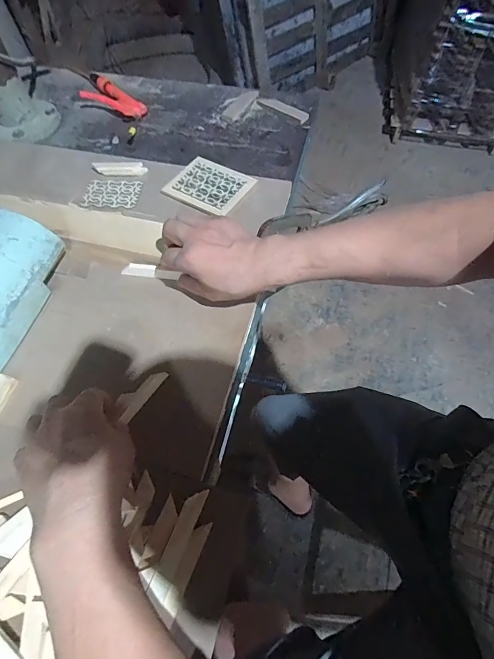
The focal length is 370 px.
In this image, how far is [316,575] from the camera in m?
1.036

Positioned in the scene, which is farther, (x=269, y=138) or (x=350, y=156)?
(x=350, y=156)

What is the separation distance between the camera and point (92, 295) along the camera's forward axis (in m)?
0.504

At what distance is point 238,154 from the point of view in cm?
66.8

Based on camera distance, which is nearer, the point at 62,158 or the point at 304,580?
the point at 62,158

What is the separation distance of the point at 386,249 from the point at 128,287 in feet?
1.101

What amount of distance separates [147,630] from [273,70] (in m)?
2.191

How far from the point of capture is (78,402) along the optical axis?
33.0 cm

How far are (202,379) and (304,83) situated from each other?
2.054 meters

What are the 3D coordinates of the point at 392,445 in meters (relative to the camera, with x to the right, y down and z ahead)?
(0.213, 0.169, 0.544)

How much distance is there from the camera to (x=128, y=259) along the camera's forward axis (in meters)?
0.524

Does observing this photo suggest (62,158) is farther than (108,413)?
Yes

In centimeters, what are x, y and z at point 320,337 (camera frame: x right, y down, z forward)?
(27.5, 2.9, 140.0)

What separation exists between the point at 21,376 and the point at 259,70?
75.66 inches

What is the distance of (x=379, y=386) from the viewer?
131.8 cm

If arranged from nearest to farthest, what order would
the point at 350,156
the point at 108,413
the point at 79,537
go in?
the point at 79,537
the point at 108,413
the point at 350,156

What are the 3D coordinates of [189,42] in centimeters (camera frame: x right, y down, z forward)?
(-34.8, -172.7, 224.4)

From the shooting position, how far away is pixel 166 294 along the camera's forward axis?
1.660 feet

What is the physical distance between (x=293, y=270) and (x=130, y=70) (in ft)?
8.669

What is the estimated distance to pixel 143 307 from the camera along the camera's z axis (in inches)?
19.41

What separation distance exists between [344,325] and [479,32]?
1192 mm

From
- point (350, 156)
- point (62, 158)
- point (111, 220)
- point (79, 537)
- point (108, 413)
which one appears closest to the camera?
point (79, 537)

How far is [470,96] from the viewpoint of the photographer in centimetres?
158.6
